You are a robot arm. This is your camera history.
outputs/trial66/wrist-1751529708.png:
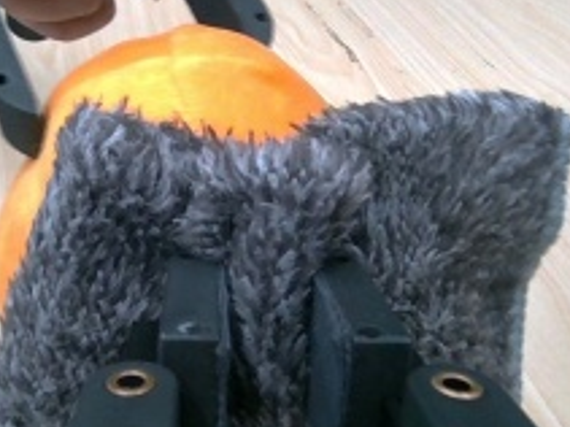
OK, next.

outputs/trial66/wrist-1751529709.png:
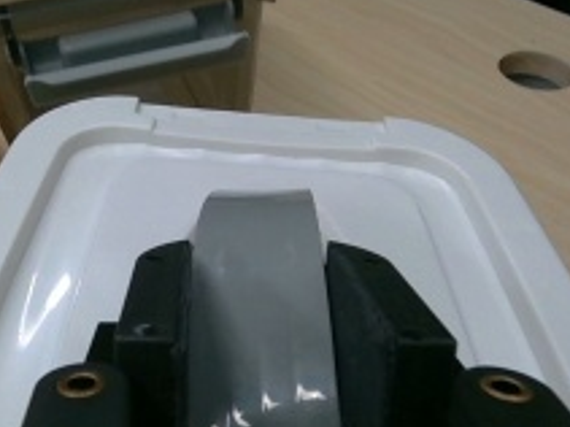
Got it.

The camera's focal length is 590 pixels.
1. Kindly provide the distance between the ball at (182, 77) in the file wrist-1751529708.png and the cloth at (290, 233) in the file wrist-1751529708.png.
Estimated: 6.7 cm.
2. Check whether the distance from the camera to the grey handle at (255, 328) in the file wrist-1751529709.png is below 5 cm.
no
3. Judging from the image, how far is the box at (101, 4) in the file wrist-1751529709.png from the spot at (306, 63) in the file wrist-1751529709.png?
Looks like 22.6 cm.
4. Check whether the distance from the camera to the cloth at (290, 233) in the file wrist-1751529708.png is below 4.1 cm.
no
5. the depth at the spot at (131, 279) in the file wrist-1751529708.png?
Roughly 9.0 cm from the viewpoint.
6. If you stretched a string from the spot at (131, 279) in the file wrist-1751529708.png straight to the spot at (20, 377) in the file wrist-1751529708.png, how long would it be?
Just about 2.5 cm.
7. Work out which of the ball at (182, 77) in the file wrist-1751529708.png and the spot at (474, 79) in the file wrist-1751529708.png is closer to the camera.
The ball at (182, 77) in the file wrist-1751529708.png, it seems.
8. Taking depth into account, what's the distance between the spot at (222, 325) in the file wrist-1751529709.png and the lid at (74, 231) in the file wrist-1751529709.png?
That's roughly 8.7 cm.
